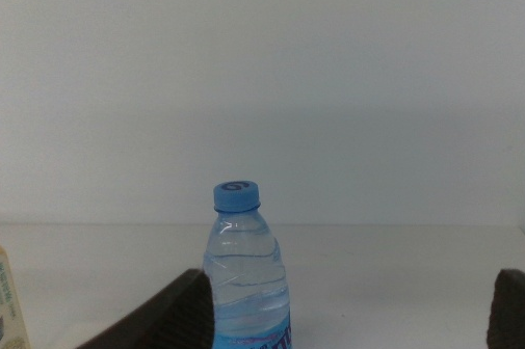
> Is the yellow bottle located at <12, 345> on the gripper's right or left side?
Left
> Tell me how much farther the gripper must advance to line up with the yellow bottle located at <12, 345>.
Approx. 18.1 centimeters
